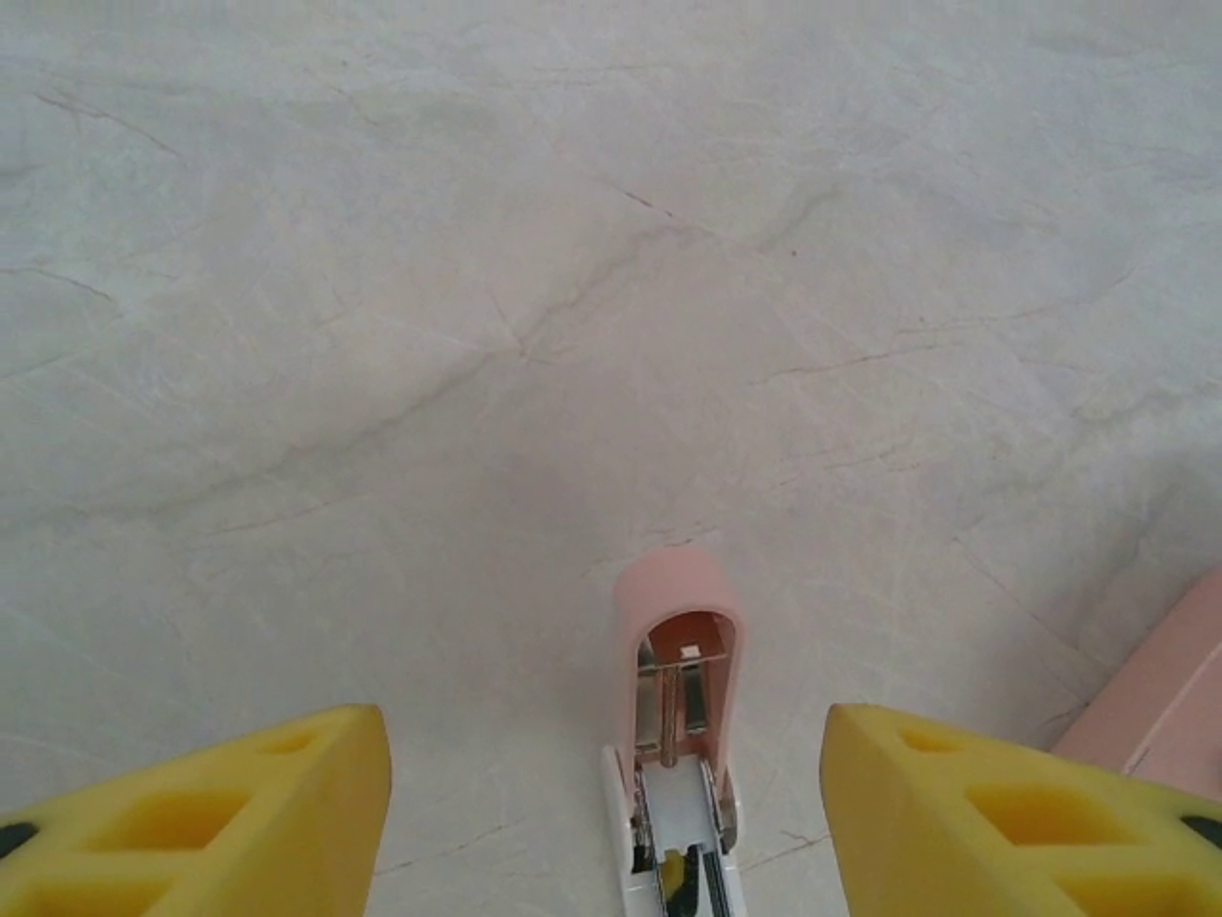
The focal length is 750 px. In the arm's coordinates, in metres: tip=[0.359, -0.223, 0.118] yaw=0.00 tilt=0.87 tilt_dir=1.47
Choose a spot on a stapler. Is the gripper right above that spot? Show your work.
Stapler: at (676, 736)
Going straight down, the gripper lands at: (554, 763)
Gap right in the picture ≈ 0.023 m
Gap up in the picture ≈ 0.004 m
Picture right, in the arm's axes = (cos(yaw), sin(yaw)) = (cos(0.00), sin(0.00)) = (1.000, 0.000)
Picture up, in the arm's axes = (-sin(yaw), cos(yaw)) = (0.000, 1.000)
Move = gap right · picture right + gap up · picture up = 0.023 · (1.000, 0.000) + 0.004 · (0.000, 1.000) = (0.023, 0.004) m
New position = tip + move = (0.359, -0.223) + (0.023, 0.004) = (0.382, -0.219) m
Length of the move = √(0.023² + 0.004²) = 0.023 m
Lined up (within 0.02 m)? 0.023 ≥ 0.02, so no
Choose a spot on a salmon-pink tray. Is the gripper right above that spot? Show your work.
Salmon-pink tray: at (1165, 698)
Going straight down, the gripper lands at: (554, 763)
Gap right in the picture ≈ 0.129 m
Gap up in the picture ≈ 0.011 m
Picture right, in the arm's axes = (cos(yaw), sin(yaw)) = (cos(0.00), sin(0.00)) = (1.000, 0.000)
Picture up, in the arm's axes = (-sin(yaw), cos(yaw)) = (0.000, 1.000)
Move = gap right · picture right + gap up · picture up = 0.129 · (1.000, 0.000) + 0.011 · (0.000, 1.000) = (0.129, 0.011) m
New position = tip + move = (0.359, -0.223) + (0.129, 0.011) = (0.488, -0.212) m
Length of the move = √(0.129² + 0.011²) = 0.129 m
Lined up (within 0.02 m)? 0.129 ≥ 0.02, so no
